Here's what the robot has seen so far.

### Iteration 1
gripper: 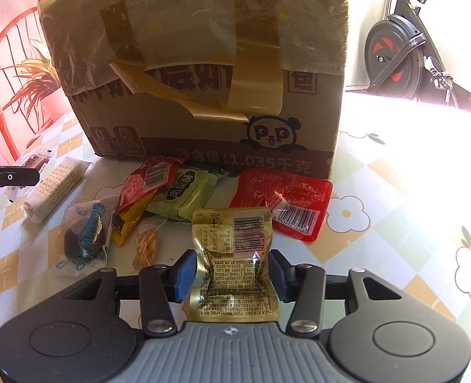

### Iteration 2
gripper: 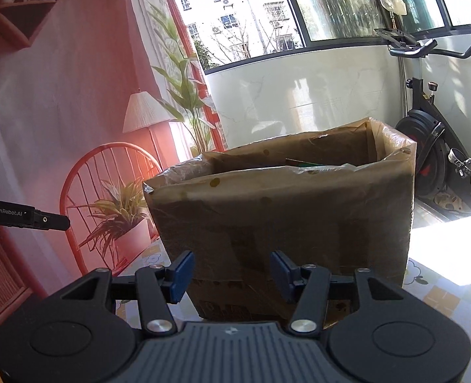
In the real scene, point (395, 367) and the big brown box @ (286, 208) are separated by 17.7 centimeters, point to point.
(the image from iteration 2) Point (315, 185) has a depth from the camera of 19.0 centimeters.
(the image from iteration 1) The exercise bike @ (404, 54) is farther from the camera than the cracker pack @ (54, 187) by 56.9 centimeters.
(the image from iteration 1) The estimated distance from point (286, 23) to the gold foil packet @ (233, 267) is 15.3 centimeters.
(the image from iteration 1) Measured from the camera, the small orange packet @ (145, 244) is 17.5 centimeters away.
